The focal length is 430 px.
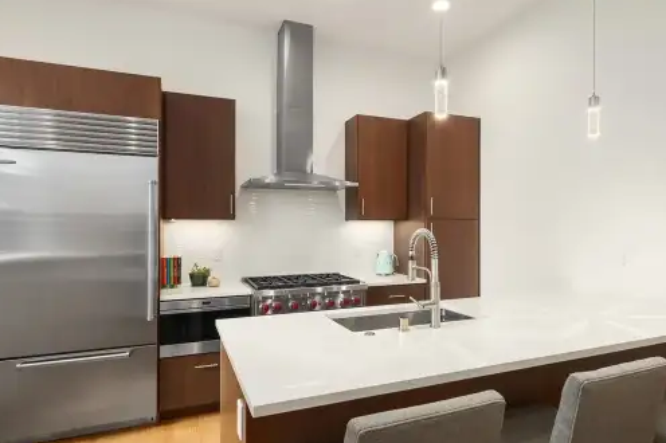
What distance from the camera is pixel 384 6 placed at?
345 centimetres

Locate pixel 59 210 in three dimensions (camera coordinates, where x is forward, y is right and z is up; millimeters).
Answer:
(2924, -1739, 77)

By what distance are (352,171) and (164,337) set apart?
6.83 ft

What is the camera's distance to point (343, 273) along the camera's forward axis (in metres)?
4.28

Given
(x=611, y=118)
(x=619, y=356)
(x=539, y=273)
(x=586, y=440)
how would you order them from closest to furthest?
(x=586, y=440), (x=619, y=356), (x=611, y=118), (x=539, y=273)

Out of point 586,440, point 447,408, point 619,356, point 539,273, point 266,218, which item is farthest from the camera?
point 266,218

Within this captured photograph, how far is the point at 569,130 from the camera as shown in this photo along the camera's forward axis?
3.08 meters

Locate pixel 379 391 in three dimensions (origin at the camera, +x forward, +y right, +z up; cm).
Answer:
(130, 14, -50)

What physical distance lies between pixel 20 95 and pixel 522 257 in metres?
3.78

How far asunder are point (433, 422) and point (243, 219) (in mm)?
3096

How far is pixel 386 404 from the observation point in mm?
1625

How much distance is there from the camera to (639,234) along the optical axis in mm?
2600

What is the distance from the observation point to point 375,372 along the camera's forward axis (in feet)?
4.54

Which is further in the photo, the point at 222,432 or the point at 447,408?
the point at 222,432

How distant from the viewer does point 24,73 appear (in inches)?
113

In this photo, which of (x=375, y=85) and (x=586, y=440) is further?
(x=375, y=85)

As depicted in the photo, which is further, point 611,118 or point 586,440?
point 611,118

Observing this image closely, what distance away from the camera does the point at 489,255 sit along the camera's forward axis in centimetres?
397

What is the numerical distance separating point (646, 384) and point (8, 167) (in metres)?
3.47

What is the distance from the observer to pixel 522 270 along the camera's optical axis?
11.6 feet

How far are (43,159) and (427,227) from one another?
9.46 ft

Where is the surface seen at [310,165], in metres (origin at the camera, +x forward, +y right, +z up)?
(3.90, -0.19, 0.50)

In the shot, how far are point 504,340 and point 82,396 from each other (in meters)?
2.75
